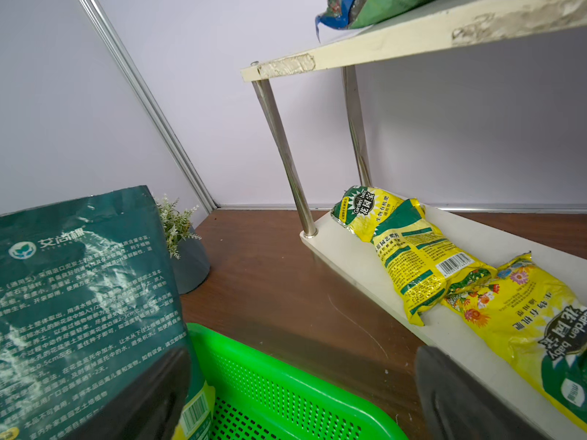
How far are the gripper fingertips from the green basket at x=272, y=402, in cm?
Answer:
about 26.7 cm
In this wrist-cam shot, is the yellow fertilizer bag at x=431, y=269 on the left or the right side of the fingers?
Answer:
right
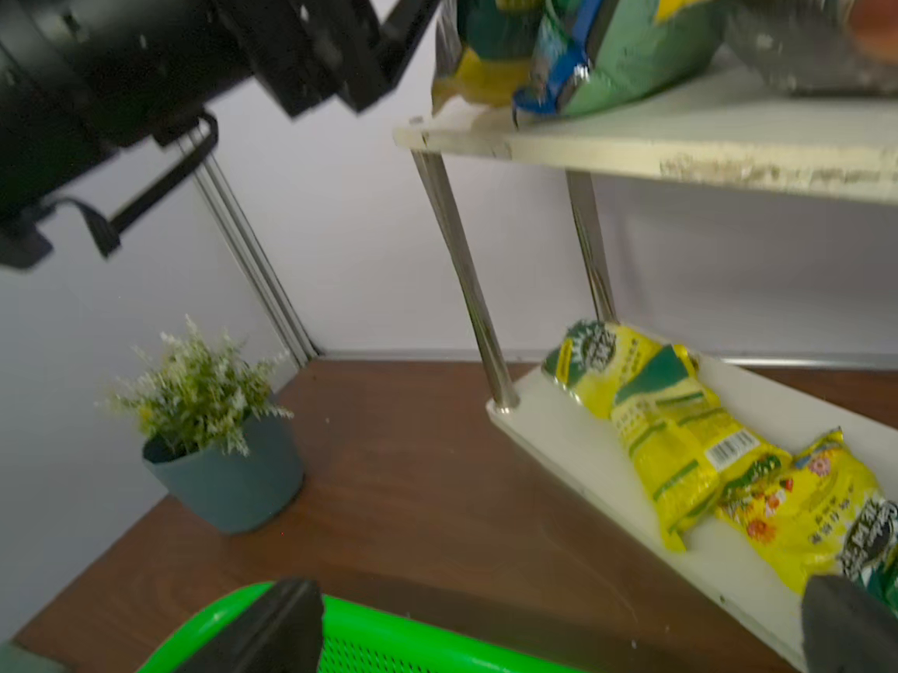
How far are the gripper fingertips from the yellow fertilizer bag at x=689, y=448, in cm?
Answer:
about 33.7 cm
